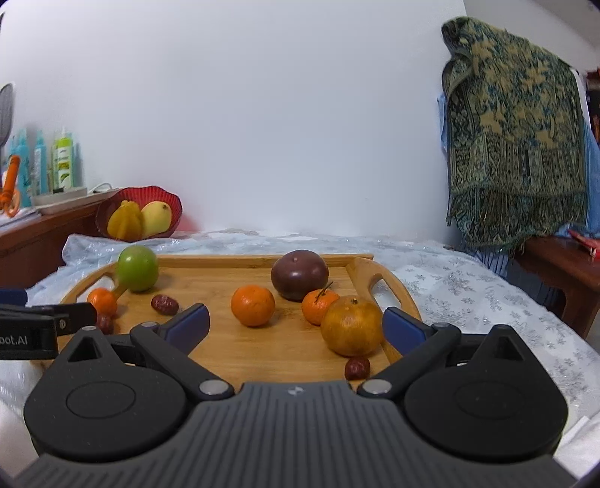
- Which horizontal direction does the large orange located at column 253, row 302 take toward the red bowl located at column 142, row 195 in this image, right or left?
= left
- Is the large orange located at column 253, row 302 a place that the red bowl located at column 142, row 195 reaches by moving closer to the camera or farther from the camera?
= closer
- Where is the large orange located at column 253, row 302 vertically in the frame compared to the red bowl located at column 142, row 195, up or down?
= down
